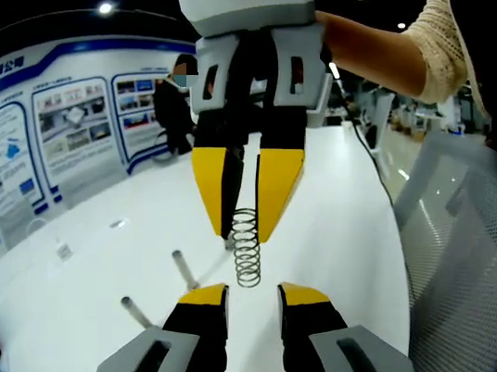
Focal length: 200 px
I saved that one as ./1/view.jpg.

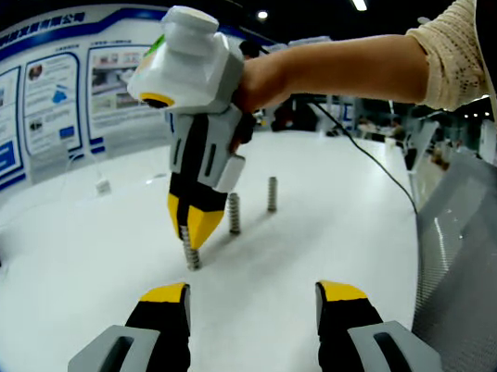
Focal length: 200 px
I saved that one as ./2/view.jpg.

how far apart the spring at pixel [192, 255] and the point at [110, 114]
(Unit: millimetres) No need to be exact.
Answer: approx. 2099 millimeters
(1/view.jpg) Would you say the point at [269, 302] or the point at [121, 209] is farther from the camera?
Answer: the point at [121, 209]
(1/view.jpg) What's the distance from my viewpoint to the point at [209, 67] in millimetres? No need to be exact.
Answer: approx. 103 millimeters
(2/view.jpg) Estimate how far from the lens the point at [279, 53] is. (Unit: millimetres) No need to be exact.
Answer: approx. 157 millimeters
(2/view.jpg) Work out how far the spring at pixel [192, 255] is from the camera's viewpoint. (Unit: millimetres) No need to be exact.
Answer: approx. 189 millimeters
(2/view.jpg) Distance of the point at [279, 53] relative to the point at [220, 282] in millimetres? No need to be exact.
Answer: approx. 235 millimeters
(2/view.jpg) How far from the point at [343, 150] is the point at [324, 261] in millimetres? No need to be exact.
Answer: approx. 789 millimeters
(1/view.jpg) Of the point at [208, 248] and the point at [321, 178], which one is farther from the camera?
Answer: the point at [321, 178]
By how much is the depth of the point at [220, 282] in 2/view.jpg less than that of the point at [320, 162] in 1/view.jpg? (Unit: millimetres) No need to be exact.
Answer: 433 millimeters
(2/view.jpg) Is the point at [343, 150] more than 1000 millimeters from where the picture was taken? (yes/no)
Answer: no
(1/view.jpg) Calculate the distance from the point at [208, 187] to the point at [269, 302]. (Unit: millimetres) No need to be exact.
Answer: approx. 153 millimeters
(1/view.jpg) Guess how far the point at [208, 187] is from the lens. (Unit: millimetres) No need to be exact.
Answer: approx. 97 millimeters
